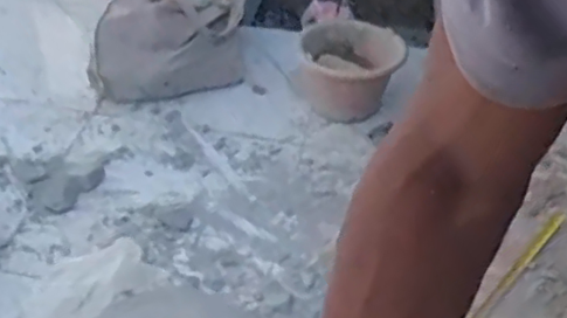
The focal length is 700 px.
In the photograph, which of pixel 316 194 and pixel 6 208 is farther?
pixel 316 194

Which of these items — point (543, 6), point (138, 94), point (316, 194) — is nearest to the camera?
point (543, 6)

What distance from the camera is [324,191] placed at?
150.3cm

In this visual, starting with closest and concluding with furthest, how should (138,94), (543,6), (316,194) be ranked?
(543,6), (316,194), (138,94)

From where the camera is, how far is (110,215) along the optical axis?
137.8 centimetres

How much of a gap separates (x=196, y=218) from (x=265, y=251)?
16.2 cm

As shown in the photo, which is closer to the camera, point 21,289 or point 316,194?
point 21,289

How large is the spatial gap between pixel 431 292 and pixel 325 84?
120.0cm

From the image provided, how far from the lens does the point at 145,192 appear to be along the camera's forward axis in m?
1.433

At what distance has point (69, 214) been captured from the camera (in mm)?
1369

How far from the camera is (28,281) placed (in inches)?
48.31

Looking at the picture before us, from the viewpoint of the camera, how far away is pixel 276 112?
1710 mm

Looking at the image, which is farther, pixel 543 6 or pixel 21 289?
pixel 21 289

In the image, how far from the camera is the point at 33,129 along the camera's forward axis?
158.3 cm

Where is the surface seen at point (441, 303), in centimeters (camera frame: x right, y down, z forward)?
(8.7, 8.0, 38.9)

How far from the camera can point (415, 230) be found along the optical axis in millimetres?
367

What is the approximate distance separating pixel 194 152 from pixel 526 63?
1.308 metres

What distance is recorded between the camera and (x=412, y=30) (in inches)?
99.81

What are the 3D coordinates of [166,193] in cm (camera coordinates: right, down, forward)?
(-24.4, 7.2, 144.6)

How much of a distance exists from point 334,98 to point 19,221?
0.714m

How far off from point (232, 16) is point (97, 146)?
47.9cm

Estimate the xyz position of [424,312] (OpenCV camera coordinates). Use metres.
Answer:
(0.078, 0.085, 0.386)

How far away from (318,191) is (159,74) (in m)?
0.485
